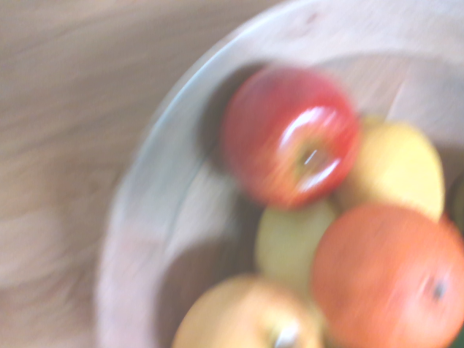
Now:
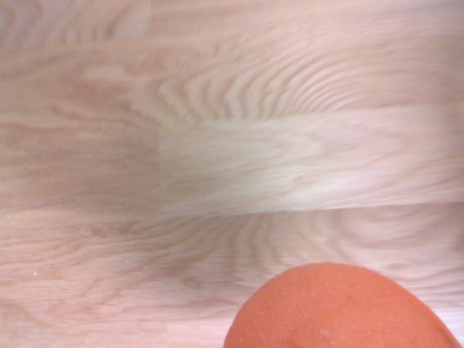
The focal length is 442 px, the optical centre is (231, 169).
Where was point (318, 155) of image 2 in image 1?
out of view
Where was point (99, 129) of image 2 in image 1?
out of view
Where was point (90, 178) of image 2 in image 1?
out of view
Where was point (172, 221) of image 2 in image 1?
out of view
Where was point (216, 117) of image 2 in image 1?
out of view
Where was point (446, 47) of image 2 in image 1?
[62, 161]
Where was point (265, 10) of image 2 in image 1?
out of view
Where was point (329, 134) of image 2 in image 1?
[4, 231]
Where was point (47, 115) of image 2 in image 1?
out of view
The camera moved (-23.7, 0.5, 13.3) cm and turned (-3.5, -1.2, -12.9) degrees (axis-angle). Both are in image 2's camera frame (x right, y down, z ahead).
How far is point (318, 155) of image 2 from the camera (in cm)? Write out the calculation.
Match in image 1: out of view, so can't triangulate
Depth ~ 24.1 cm
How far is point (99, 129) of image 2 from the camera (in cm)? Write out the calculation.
Match in image 1: out of view, so can't triangulate
Depth ~ 24.9 cm
